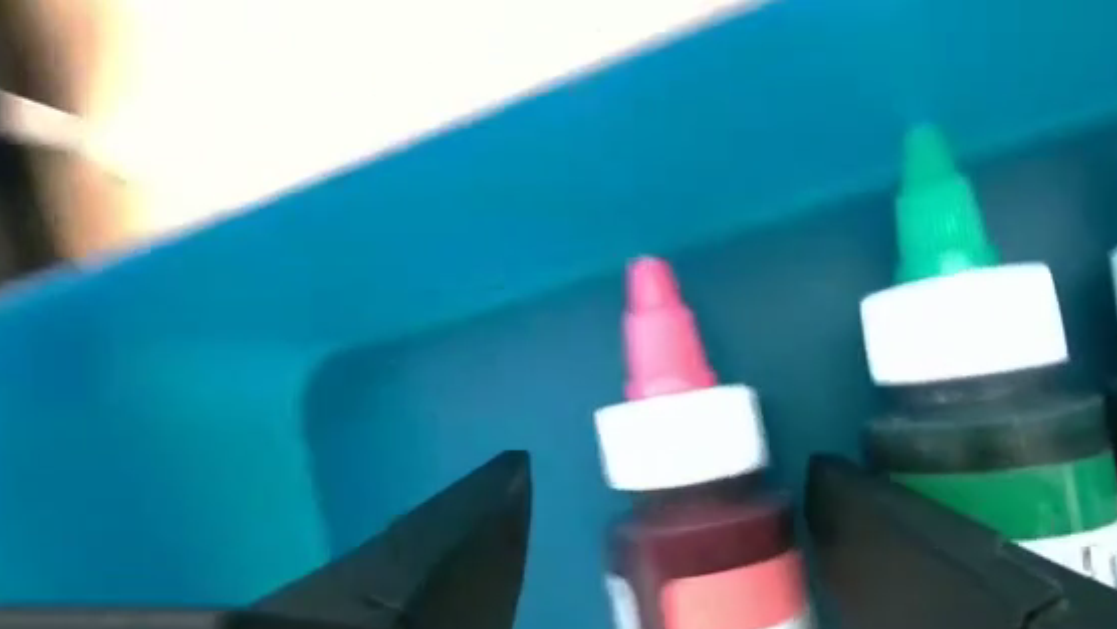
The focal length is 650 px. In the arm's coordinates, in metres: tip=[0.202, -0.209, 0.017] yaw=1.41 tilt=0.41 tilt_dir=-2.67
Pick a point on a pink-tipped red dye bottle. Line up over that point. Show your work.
Pink-tipped red dye bottle: pixel (686, 503)
Going straight down, the gripper lands at: (666, 481)
Error right in the picture ≈ 0.004 m
Error up in the picture ≈ -0.001 m
Picture right, in the arm's axes = (cos(yaw), sin(yaw)) = (cos(1.41), sin(1.41)) = (0.160, 0.987)
Picture up, in the arm's axes = (-sin(yaw), cos(yaw)) = (-0.987, 0.160)
Move = error right × picture right + error up × picture up = 0.004 × (0.160, 0.987) + (-0.001) × (-0.987, 0.160) = (0.002, 0.004) m
New position = tip + move = (0.202, -0.209) + (0.002, 0.004) = (0.204, -0.205) m
Distance to move = √(0.002² + 0.004²) = 0.004 m
Lined up already (within 0.02 m)? 0.004 < 0.02, so yes
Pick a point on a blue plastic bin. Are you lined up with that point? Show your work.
Blue plastic bin: pixel (420, 300)
Going straight down, the gripper lands at: (666, 481)
Error right in the picture ≈ -0.053 m
Error up in the picture ≈ 0.033 m
Picture right, in the arm's axes = (cos(yaw), sin(yaw)) = (cos(1.41), sin(1.41)) = (0.160, 0.987)
Picture up, in the arm's axes = (-sin(yaw), cos(yaw)) = (-0.987, 0.160)
Move = error right × picture right + error up × picture up = -0.053 × (0.160, 0.987) + 0.033 × (-0.987, 0.160) = (-0.041, -0.047) m
New position = tip + move = (0.202, -0.209) + (-0.041, -0.047) = (0.161, -0.256) m
Distance to move = √((-0.041)² + (-0.047)²) = 0.062 m
Lined up (within 0.02 m)? 0.062 ≥ 0.02, so no
